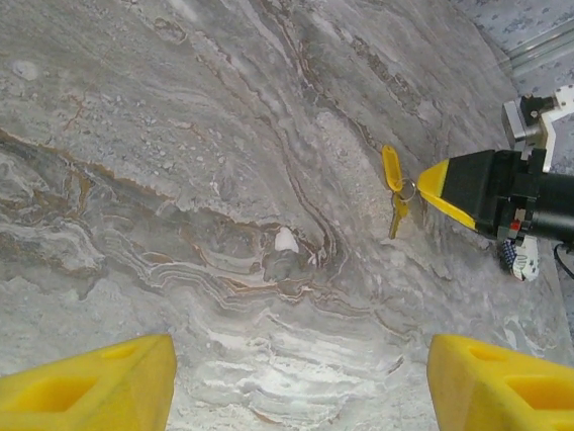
the worktop seen at (170, 166) depth estimate - 23.7cm.
deeper of the surface at (471, 275) and the surface at (328, 221) - The surface at (471, 275).
viewer distance to the surface at (352, 231) - 33.1cm.
the surface at (414, 336) distance to camera - 35.4cm.
est. distance the surface at (457, 51) to the surface at (471, 275) - 34.3cm.
